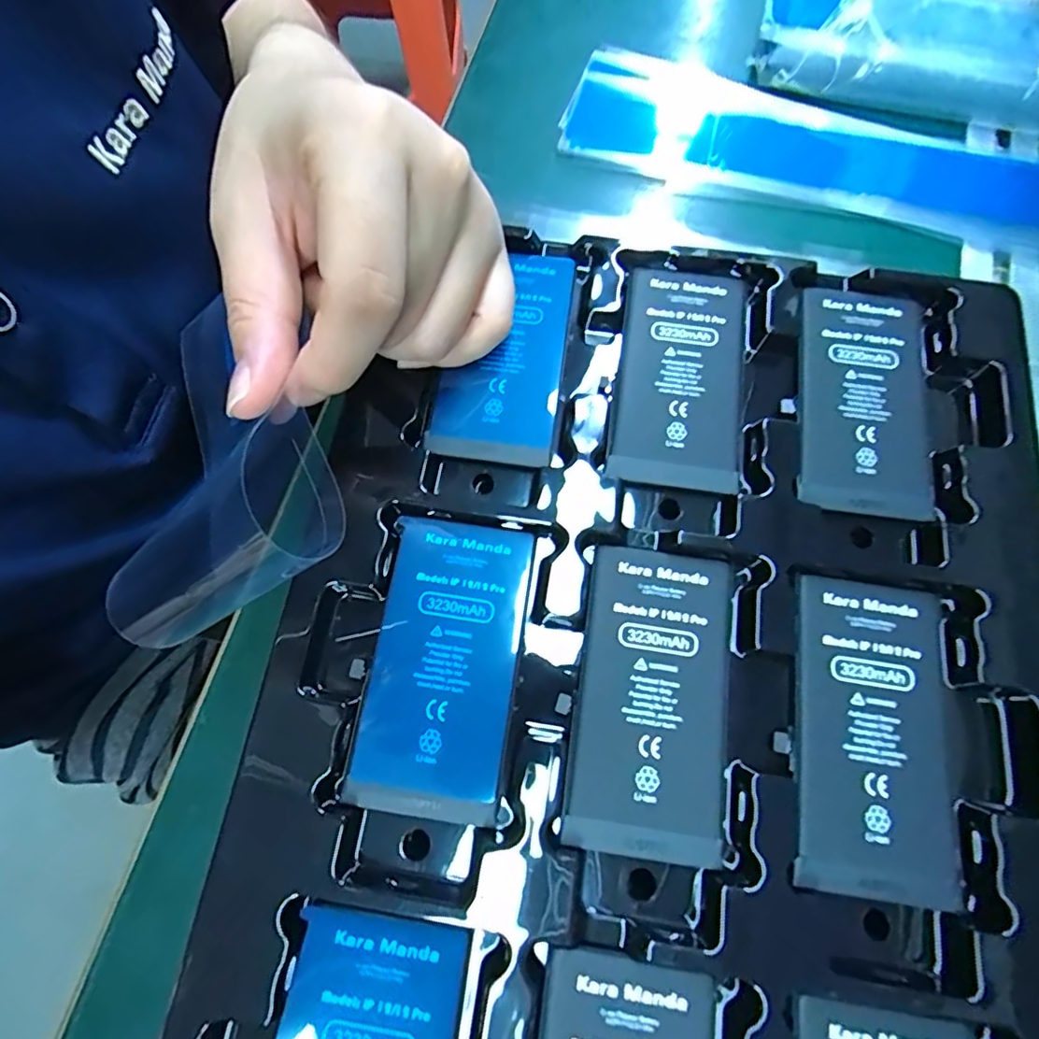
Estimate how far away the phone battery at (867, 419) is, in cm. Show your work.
Endpoints: (868, 294), (865, 516)
True size ≈ 7.6 cm
Size in pixels = √((868 − 865)² + (516 − 294)²) = 222 px
Focal length ≈ 550 px
Depth = focal length × true size ÷ size in pixels = 550 × 7.6 ÷ 222 = 18.8 cm
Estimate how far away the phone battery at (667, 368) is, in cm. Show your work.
Endpoints: (694, 273), (670, 488)
True size ≈ 7.6 cm
Size in pixels = √((694 − 670)² + (488 − 273)²) = 216 px
Depth = focal length × true size ÷ size in pixels = 550 × 7.6 ÷ 216 = 19.4 cm
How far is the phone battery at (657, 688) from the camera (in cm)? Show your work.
Endpoints: (675, 555), (641, 861)
True size ≈ 9.0 cm
Size in pixels = √((675 − 641)² + (861 − 555)²) = 308 px
Depth = focal length × true size ÷ size in pixels = 550 × 9.0 ÷ 308 = 16.1 cm
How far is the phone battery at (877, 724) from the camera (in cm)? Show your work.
Endpoints: (879, 585), (879, 902)
True size ≈ 9.0 cm
Size in pixels = 902 − 585 = 317 px
Depth = focal length × true size ÷ size in pixels = 550 × 9.0 ÷ 317 = 15.6 cm
